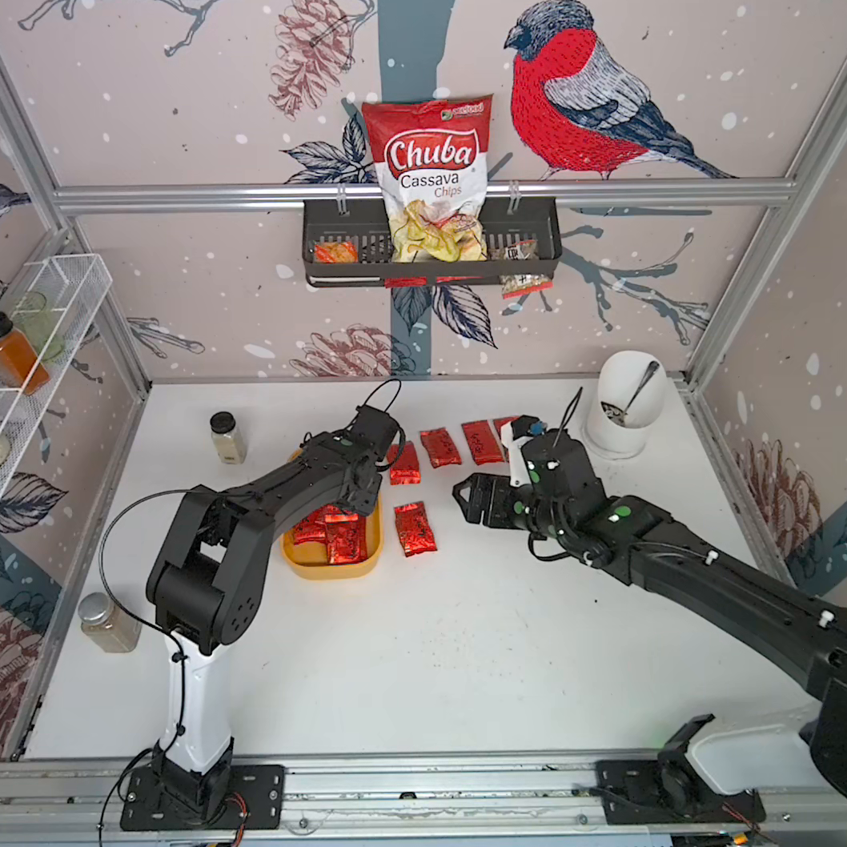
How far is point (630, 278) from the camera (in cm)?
112.5
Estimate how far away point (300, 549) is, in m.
0.970
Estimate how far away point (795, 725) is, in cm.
51.4
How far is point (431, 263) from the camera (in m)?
0.881
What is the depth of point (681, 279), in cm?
112.2
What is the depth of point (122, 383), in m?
1.227
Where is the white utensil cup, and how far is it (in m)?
(629, 392), 1.042 m
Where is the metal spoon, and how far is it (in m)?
(618, 415), 1.102 m
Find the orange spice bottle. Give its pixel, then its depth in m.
(12, 359), 0.746 m
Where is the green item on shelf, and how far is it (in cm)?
(40, 325), 76.8 cm
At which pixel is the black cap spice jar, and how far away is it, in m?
(226, 434), 1.033 m
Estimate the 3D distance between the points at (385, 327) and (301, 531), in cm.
46.0
